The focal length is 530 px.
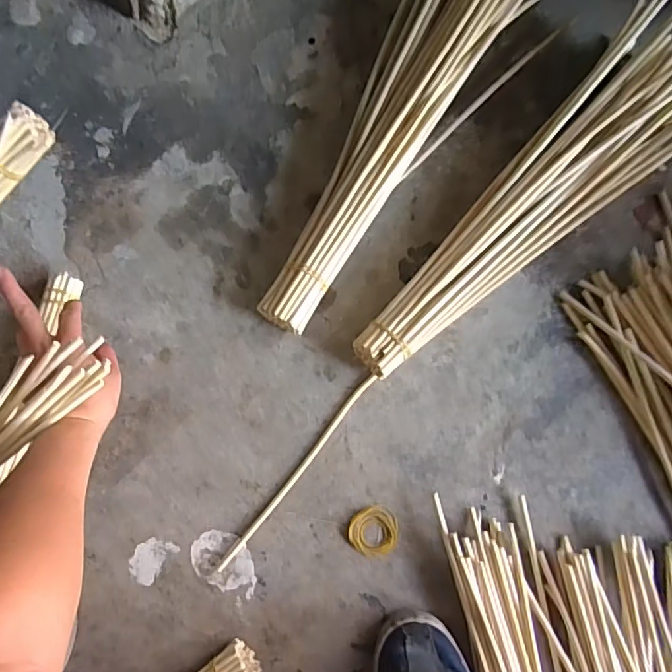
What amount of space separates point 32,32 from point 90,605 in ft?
2.24

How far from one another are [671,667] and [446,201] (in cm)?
55.1

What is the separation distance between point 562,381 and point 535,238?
0.524 ft

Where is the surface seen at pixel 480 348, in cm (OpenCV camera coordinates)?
(15.5, 1.9, 62.9)

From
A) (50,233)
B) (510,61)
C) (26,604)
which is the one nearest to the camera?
(26,604)

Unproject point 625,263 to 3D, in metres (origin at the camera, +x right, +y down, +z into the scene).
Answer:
(0.303, -0.070, 0.642)

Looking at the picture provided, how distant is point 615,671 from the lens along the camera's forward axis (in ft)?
1.83

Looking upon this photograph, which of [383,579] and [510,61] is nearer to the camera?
[383,579]

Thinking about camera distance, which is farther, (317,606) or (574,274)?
(574,274)

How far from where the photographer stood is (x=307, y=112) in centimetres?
65.3

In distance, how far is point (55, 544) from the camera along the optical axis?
298mm

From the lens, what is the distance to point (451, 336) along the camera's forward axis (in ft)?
2.06

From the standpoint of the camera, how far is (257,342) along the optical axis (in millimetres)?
605

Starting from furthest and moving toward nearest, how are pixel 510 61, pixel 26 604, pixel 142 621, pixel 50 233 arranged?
pixel 510 61
pixel 50 233
pixel 142 621
pixel 26 604

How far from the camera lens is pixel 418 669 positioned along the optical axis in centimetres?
52.8

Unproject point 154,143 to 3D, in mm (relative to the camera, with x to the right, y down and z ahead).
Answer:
(-216, -221, 626)

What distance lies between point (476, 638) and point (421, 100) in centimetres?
56.2

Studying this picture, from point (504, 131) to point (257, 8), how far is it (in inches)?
12.47

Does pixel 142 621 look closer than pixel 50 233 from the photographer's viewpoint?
Yes

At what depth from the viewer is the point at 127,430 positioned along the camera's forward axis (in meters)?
0.57

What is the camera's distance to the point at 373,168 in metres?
0.59

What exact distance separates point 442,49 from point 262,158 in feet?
0.69

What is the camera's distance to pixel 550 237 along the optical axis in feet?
1.98
